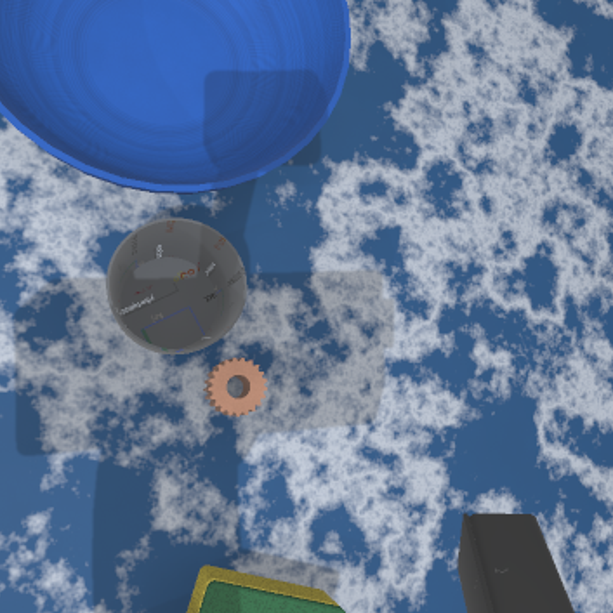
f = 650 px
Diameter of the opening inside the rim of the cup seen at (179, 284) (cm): 5.5 cm
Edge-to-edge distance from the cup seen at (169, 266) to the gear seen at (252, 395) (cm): 1.2 cm
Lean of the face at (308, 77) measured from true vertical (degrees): 34 degrees
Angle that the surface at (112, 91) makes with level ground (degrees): 1 degree
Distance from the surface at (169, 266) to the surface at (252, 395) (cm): 7.8 cm
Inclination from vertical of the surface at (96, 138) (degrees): 52 degrees
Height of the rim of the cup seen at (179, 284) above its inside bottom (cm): 5.6 cm
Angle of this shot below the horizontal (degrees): 73 degrees
